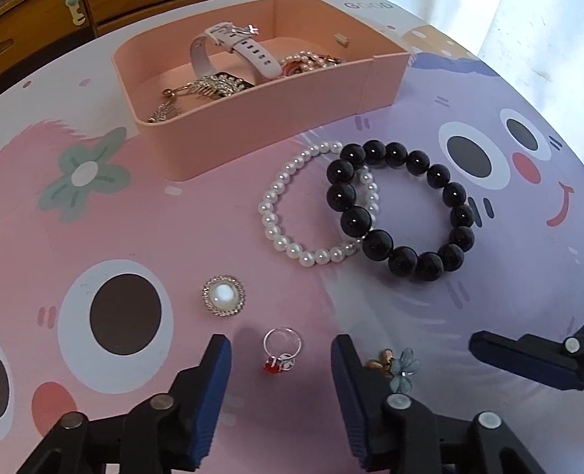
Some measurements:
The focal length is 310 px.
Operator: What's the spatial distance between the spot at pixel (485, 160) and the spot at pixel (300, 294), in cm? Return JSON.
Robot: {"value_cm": 18}
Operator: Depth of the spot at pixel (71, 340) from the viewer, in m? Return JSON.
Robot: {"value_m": 0.13}
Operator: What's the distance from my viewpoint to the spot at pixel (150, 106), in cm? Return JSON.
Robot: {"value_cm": 20}
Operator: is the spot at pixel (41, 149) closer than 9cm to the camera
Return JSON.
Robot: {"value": false}
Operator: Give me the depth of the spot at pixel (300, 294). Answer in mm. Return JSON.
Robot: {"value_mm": 148}
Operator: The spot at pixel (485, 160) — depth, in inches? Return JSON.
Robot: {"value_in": 8}
